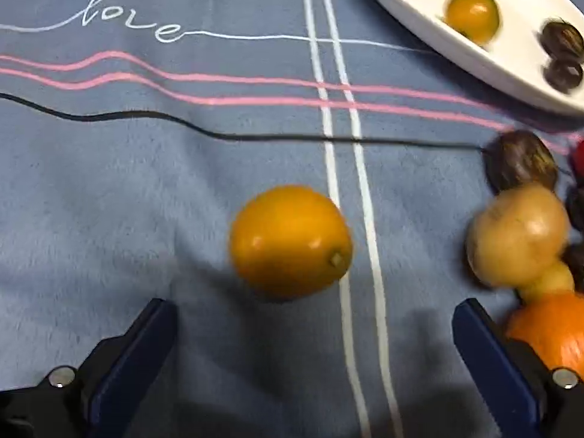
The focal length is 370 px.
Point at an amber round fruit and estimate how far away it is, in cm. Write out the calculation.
Position in the image: (290, 241)
Opposite edges: (235, 269), (341, 216)
Size in the image = sqrt((341 - 235)^2 + (269 - 216)^2) = 119 px
True size ≈ 3.6 cm
Depth = focal length * true size / size in the image = 370 * 3.6 / 119 = 11.2 cm
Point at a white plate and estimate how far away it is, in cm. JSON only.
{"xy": [514, 59], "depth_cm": 22.5}
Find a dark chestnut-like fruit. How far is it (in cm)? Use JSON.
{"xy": [517, 157], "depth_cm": 15.7}
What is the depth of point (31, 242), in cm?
10.7
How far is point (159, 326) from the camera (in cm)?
9.8
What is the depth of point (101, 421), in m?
0.058
